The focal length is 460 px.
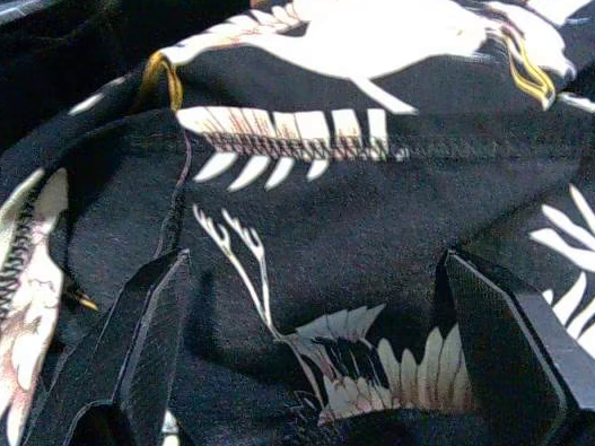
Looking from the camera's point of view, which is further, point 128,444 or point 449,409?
point 449,409

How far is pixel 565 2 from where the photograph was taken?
3.759ft

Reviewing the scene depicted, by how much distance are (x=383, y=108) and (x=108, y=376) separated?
8.9 centimetres

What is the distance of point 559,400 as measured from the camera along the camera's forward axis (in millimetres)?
70

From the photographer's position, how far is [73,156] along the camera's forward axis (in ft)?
0.409

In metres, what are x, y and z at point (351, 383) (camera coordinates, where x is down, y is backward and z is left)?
(0.042, -0.121, -0.014)

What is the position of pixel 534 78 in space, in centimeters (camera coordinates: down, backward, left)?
(-3.8, -12.1, -6.2)

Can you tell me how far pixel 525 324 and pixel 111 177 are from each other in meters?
0.107

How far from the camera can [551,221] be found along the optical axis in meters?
0.113

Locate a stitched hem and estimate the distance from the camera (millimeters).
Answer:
[388,147], 113 millimeters

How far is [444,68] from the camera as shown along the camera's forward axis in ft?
0.405

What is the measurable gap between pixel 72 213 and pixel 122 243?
0.017 metres

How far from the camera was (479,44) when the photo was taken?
12.3 cm

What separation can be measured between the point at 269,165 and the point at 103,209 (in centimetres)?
4.8

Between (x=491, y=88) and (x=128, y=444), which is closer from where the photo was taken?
(x=128, y=444)

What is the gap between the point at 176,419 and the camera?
127 mm

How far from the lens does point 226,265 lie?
12.5cm
